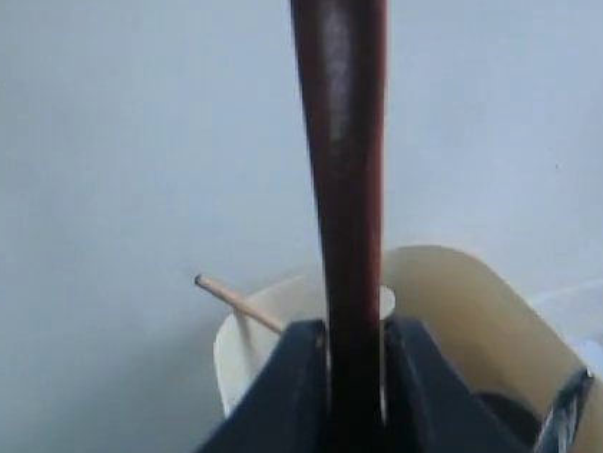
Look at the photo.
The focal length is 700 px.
Where along the depth axis is the surface at (421, 139), counting from the camera?
Answer: About 17.2 inches
Are the camera and the surface at (577, 70) separated by more than 30 inches? Write 1 for yes and 0 for no.
Answer: 0
Do you think the surface at (27, 86) or the surface at (403, 185) is closer to the camera?
Answer: The surface at (27, 86)
How much distance separates the camera from the surface at (152, 179)?
Answer: About 15.8 inches
